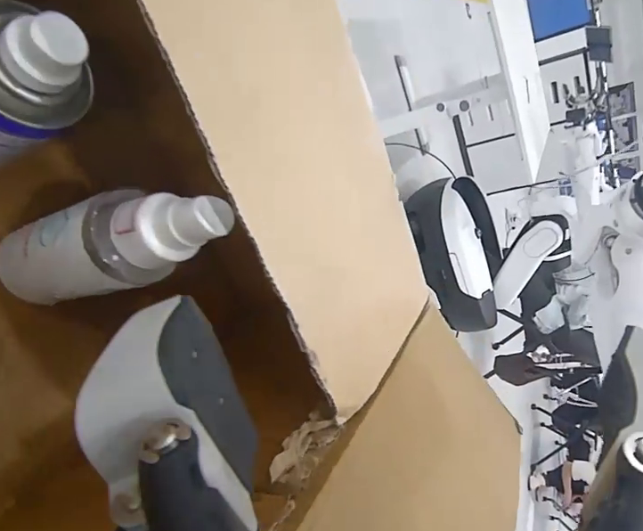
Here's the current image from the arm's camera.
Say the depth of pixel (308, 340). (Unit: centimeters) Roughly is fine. Looks like 17 cm.
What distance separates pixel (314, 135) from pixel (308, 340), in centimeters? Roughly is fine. Just about 9 cm.
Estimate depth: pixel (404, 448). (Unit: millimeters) Estimated at 194 mm.
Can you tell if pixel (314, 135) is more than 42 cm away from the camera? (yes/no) No.
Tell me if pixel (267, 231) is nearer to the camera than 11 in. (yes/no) Yes.
